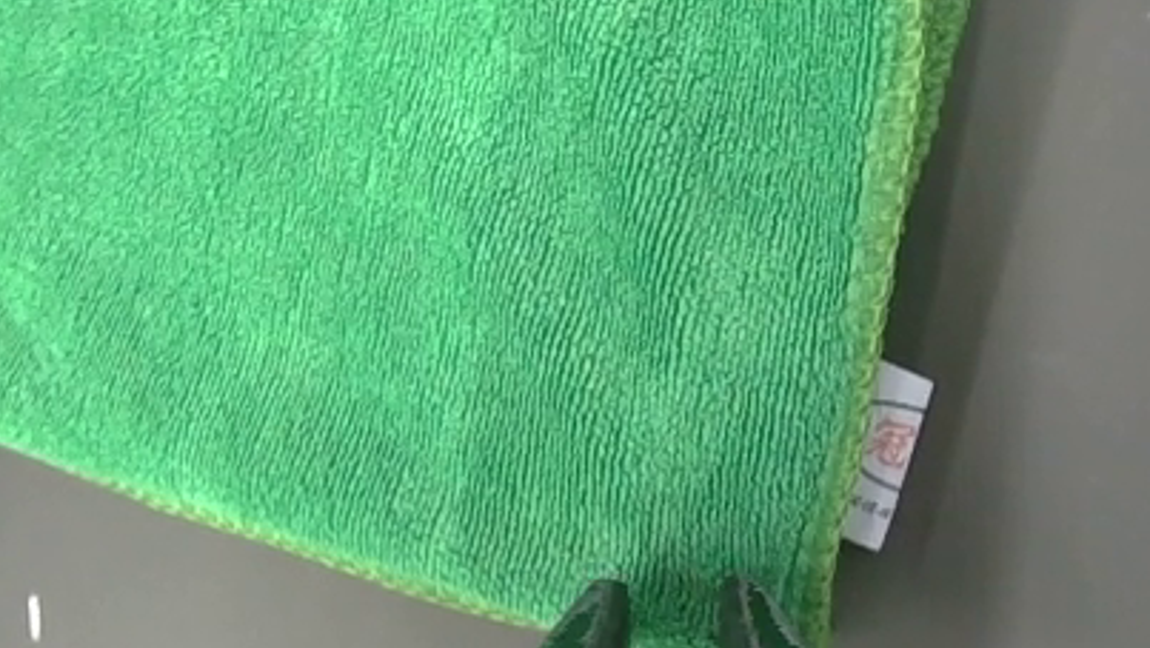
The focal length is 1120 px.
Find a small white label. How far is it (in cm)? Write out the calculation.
Position in the image: (903, 398)
Edges: (862, 548), (906, 373)
Span in the image = √((906 - 862)² + (548 - 373)²) = 180 px
Physical span ≈ 2.5 cm
Depth = focal length · physical span / span in the image = 1120 · 2.5 / 180 = 15.6 cm
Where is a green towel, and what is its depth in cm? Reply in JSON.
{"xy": [369, 158], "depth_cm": 16.7}
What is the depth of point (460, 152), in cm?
16.2
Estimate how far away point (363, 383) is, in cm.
16.9
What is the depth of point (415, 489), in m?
0.167
